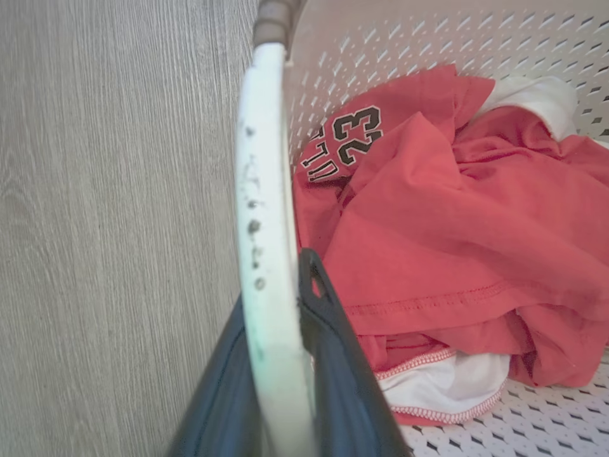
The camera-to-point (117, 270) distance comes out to 31 cm.
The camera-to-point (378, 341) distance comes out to 17 cm.
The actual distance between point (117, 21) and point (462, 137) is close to 35 cm.
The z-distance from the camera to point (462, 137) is 21 cm.
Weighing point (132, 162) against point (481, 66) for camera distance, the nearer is point (481, 66).
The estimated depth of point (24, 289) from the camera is 30 cm.
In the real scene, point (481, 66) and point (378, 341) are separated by 19 cm, point to point.
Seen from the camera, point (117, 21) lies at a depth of 30 cm.
